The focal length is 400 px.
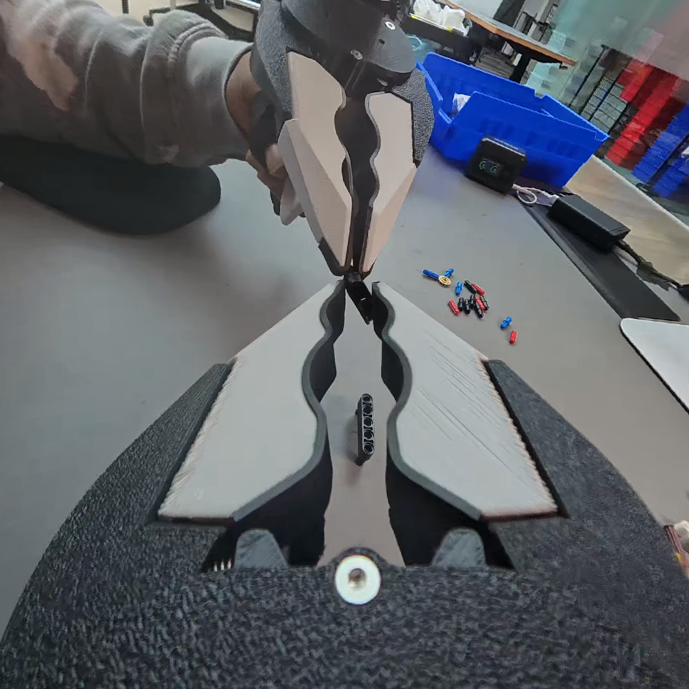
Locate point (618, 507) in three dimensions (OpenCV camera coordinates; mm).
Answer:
(45, 26, 64)

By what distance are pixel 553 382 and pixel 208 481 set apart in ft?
1.044

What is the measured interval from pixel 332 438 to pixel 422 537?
7.0cm

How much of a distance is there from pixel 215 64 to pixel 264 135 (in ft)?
0.291

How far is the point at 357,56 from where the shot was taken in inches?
7.07

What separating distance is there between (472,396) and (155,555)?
0.064 m

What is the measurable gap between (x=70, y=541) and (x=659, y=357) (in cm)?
48.7

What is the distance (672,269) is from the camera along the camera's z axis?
253.2 cm

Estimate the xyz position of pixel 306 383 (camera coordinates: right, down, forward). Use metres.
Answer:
(-0.008, 0.008, 0.090)

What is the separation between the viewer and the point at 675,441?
0.313 metres

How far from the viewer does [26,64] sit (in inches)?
10.59

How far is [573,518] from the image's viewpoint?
6.3 cm

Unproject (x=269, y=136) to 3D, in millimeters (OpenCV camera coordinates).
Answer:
(-36, -106, 196)

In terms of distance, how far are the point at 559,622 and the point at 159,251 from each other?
1.024ft

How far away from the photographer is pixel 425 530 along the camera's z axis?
0.074 metres

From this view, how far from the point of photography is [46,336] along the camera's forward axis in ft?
0.739

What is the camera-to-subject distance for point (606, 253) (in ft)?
1.798

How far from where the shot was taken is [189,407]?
0.281ft
